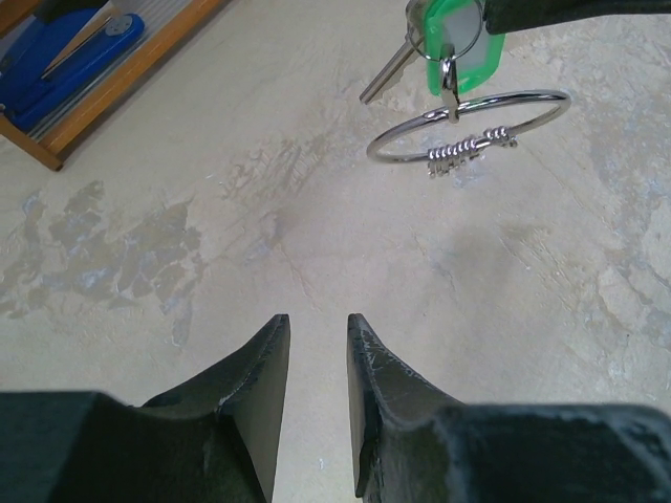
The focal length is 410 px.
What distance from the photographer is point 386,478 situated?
0.056 metres

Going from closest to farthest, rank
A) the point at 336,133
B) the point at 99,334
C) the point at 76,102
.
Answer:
the point at 99,334, the point at 336,133, the point at 76,102

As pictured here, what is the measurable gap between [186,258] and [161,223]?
3.9 centimetres

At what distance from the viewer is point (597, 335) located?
0.266m

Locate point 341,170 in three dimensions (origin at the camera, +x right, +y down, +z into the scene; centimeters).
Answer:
(0.0, -6.8, 32.9)

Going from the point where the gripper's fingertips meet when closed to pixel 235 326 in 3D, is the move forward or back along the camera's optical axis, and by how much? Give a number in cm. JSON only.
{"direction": "forward", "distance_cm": 14.3}

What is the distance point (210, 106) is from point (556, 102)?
0.298 meters

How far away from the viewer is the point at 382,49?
0.371m

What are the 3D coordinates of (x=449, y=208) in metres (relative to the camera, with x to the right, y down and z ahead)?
(0.082, -0.036, 0.309)

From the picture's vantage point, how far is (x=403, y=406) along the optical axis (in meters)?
0.073

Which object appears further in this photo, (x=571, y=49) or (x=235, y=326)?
(x=571, y=49)

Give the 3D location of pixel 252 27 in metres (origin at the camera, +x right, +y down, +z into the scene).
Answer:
(-0.087, -0.223, 0.397)

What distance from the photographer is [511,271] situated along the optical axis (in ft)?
0.941

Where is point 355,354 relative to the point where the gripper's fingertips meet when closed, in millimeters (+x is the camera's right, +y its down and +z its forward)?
(12, 2, -39)

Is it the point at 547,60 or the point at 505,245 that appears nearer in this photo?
the point at 505,245

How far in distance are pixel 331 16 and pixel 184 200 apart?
0.230 m

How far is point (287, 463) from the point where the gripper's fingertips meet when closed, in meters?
0.154

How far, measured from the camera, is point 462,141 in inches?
12.71

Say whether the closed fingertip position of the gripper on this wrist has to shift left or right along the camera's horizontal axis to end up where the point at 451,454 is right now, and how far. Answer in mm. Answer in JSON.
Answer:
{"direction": "right", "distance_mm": 19}

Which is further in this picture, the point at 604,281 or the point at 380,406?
the point at 604,281

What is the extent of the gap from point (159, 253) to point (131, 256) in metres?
0.024

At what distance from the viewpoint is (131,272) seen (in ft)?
1.031

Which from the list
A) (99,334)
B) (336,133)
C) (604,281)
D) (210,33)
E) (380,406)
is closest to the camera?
(380,406)

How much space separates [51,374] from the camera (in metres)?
0.291

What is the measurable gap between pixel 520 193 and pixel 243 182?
0.714 ft

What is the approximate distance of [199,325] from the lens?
0.965 ft

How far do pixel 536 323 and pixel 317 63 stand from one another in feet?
0.944
